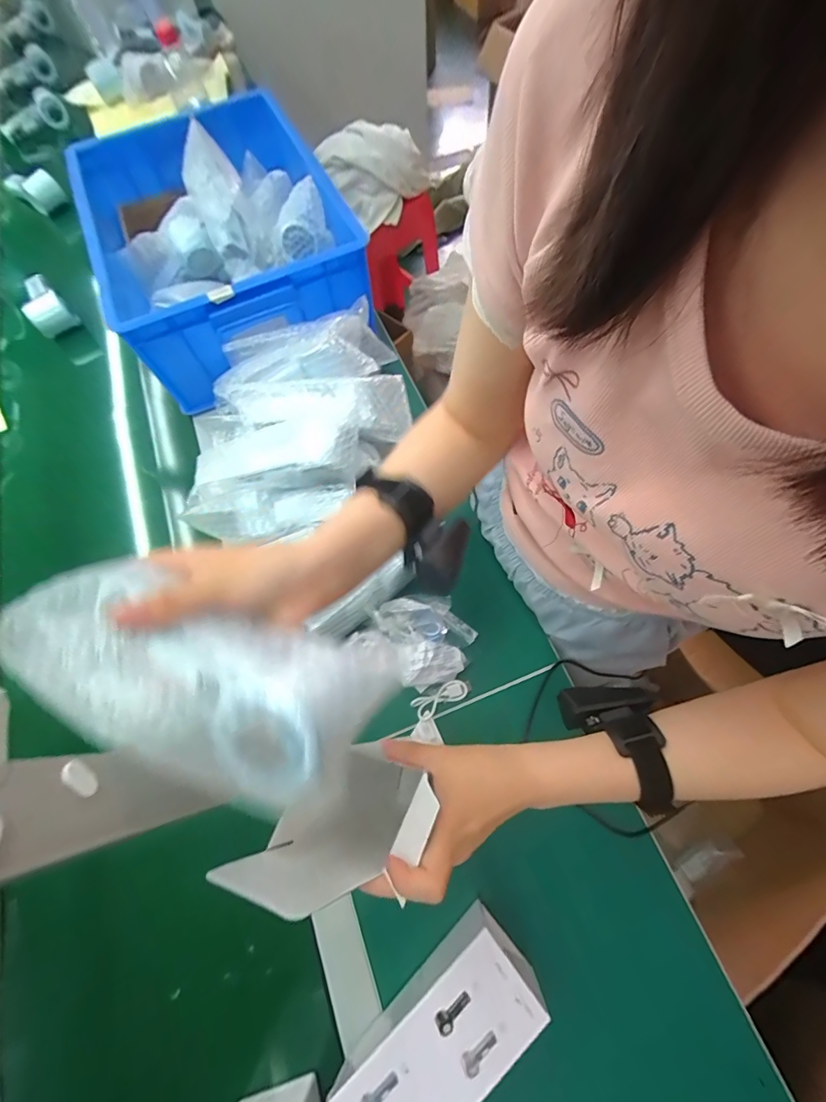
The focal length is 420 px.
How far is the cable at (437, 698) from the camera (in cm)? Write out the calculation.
Edge pixels: (416, 713), (467, 682)
Real span ~ 6.7 cm
Apparent span = sqrt((467 - 416)**2 + (713 - 682)**2) = 60 px
Depth = focal length * real span / apparent span = 420 * 6.7 / 60 = 46.9 cm
